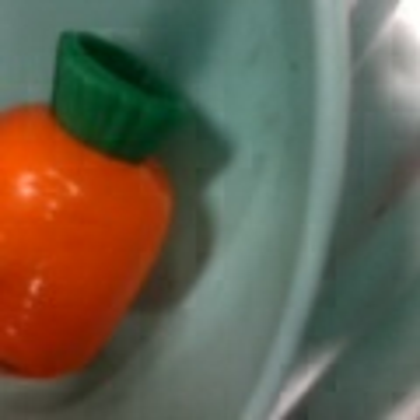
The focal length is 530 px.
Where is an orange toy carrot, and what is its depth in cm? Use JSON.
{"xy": [85, 208], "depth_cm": 7.6}
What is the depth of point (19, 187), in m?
0.07
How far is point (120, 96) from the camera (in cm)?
7.2
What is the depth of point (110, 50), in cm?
8.5
